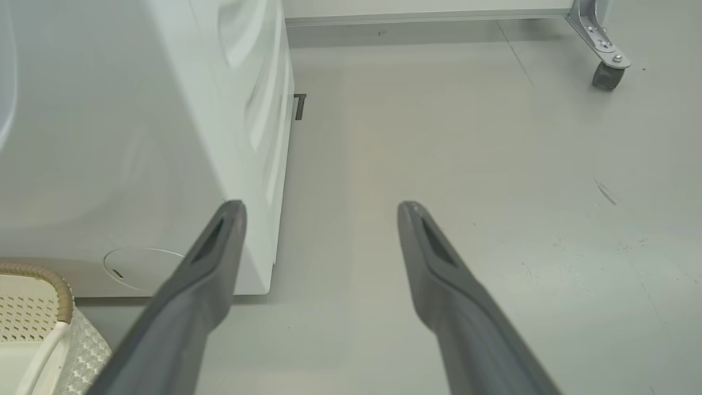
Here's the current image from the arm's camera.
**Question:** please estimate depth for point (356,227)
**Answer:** approx. 52.4 cm

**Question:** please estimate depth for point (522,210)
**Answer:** approx. 54.6 cm

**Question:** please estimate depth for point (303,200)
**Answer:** approx. 55.1 cm

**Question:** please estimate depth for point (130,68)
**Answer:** approx. 20.1 cm

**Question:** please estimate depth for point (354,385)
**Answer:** approx. 39.6 cm

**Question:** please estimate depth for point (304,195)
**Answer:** approx. 55.7 cm

